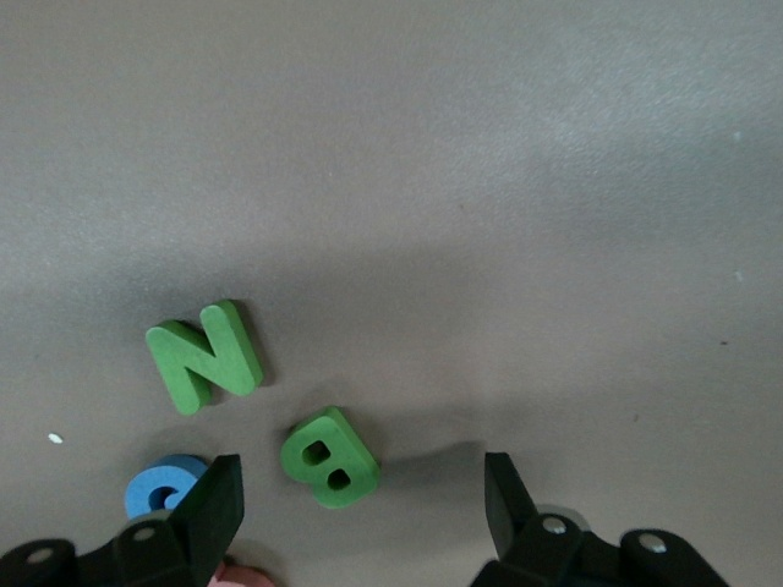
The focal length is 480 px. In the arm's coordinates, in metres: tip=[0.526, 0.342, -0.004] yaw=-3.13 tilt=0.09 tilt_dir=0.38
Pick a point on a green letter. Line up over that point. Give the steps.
Green letter: at (189, 357)
Going straight down, the gripper lands at: (363, 467)
Gap right in the image ≈ -0.056 m
Gap up in the image ≈ 0.042 m
Image right, in the arm's axes = (cos(yaw), sin(yaw)) = (cos(-3.13), sin(-3.13)) = (-1.000, -0.012)
Image up, in the arm's axes = (-sin(yaw), cos(yaw)) = (0.012, -1.000)
Move = gap right × image right + gap up × image up = -0.056 × (-1.000, -0.012) + 0.042 × (0.012, -1.000) = (0.057, -0.041) m
Goal = tip + move = (0.526, 0.342) + (0.057, -0.041) = (0.583, 0.301) m
Distance to move = √(0.057² + (-0.041)²) = 0.070 m
Already lined up (within 0.02 m)? 0.070 ≥ 0.02, so no
